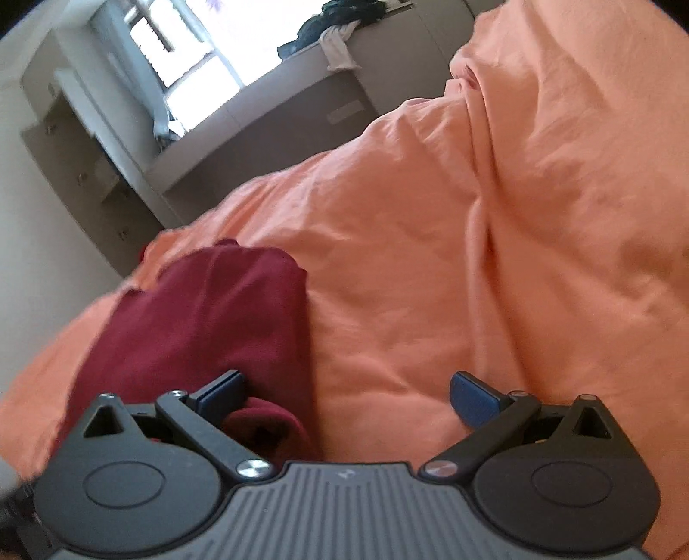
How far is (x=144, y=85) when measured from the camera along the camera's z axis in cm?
153.2

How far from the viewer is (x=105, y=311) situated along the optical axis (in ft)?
2.625

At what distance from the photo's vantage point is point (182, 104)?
190.5 centimetres

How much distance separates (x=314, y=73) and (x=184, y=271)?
1585 mm

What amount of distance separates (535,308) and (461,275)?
5.2 centimetres

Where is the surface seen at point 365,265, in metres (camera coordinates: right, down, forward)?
(0.011, -0.027, 0.233)

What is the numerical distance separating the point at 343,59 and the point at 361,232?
1.474 metres

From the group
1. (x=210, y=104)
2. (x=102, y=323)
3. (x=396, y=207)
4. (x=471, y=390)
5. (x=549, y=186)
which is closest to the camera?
(x=471, y=390)

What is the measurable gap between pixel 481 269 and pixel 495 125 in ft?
0.522

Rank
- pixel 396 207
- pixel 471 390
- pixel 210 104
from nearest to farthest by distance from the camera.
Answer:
pixel 471 390 → pixel 396 207 → pixel 210 104

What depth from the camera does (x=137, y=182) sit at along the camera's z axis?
4.942 ft

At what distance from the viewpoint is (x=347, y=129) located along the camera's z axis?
6.511ft

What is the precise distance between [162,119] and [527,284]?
2.336 m

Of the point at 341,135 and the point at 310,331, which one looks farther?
the point at 341,135

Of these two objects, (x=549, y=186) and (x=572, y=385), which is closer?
(x=572, y=385)

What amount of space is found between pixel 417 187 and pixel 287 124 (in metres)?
2.093

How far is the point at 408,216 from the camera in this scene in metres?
0.241

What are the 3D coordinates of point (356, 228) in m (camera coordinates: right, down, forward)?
(0.005, -0.060, 0.258)

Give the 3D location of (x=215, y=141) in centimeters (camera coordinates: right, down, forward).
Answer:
(-75.9, -90.5, 153.9)

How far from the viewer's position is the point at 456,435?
0.414 feet

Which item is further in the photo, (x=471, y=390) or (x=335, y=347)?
(x=335, y=347)

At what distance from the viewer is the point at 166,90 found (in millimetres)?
1759

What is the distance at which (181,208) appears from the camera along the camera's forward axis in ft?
5.993
